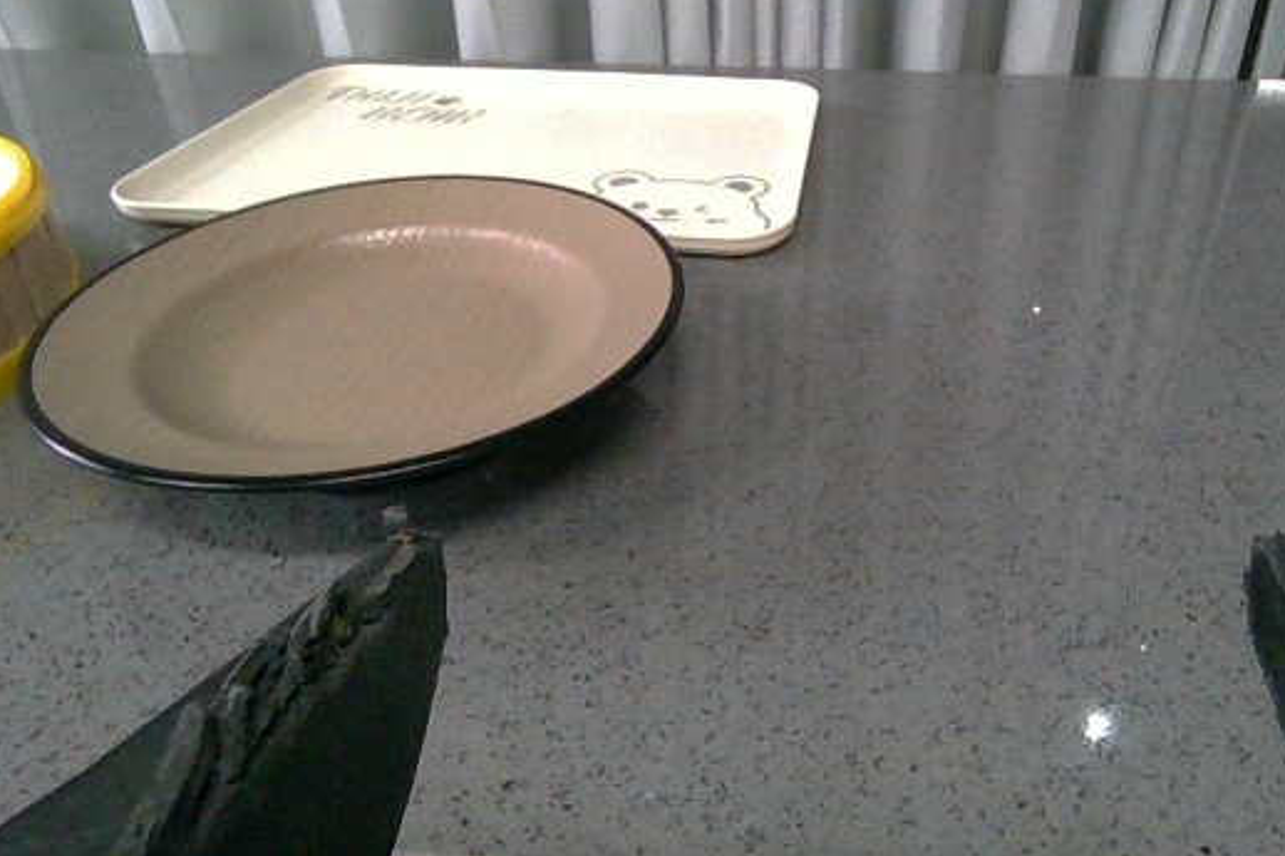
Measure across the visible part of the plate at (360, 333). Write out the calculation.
Actual span ≈ 21.6 cm
Edge pixels: (23, 394), (680, 277)
Apparent span = √((680 − 23)² + (394 − 277)²) = 667 px
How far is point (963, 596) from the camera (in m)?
0.297
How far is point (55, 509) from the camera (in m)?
0.330
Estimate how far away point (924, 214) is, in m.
0.545
